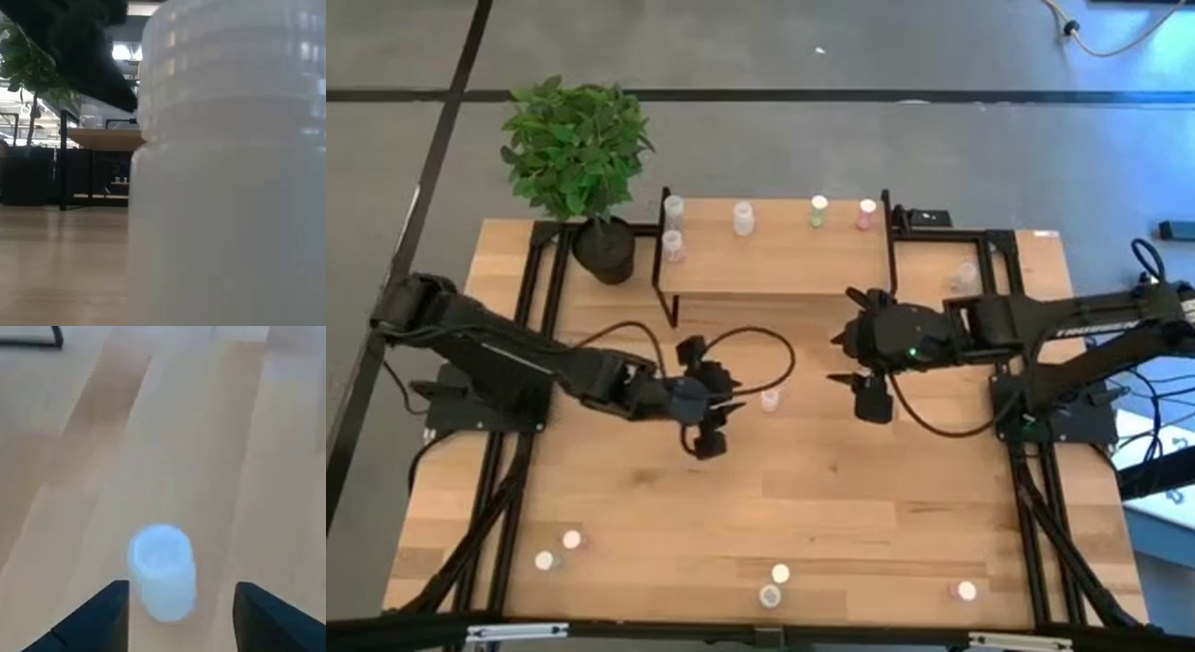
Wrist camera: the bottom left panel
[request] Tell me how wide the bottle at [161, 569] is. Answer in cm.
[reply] ~3.3 cm
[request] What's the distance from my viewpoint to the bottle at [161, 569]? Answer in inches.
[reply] ~7.7 in
